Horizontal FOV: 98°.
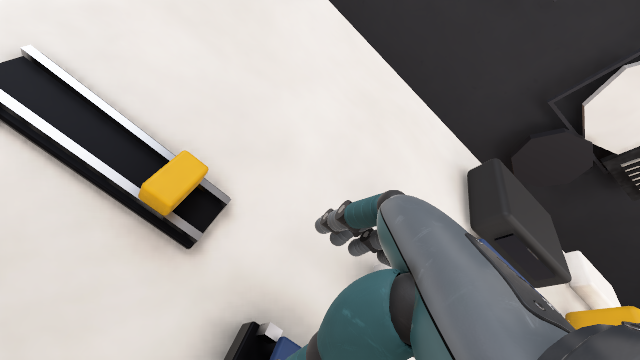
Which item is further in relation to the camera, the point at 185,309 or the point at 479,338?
the point at 185,309

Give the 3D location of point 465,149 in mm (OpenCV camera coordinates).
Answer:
(456, -96, 876)

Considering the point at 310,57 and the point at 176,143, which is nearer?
the point at 176,143

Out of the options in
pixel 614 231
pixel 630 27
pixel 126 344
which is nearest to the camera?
pixel 126 344

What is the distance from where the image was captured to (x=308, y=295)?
318 millimetres

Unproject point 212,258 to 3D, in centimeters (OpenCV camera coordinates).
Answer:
(-10.5, 7.7, 27.3)

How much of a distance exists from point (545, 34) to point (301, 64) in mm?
1739

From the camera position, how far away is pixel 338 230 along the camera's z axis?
19.6cm

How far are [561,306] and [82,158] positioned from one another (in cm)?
107.1

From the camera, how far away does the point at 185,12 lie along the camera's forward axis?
0.406m

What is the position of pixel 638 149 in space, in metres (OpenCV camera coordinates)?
(1.823, -0.175, 1.600)

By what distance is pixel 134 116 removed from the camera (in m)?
0.291

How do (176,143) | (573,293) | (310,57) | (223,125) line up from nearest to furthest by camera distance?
1. (176,143)
2. (223,125)
3. (310,57)
4. (573,293)

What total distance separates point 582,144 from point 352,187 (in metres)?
1.970

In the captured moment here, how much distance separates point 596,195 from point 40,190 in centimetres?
285.5

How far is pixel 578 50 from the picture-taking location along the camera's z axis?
5.064 feet

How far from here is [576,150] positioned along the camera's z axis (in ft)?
5.620

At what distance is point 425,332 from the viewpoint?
0.250 feet

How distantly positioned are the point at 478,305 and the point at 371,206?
3.15 inches

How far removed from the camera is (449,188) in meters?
0.675

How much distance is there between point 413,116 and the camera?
0.744m

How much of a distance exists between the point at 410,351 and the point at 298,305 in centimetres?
23.7

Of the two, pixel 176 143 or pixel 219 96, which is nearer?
pixel 176 143
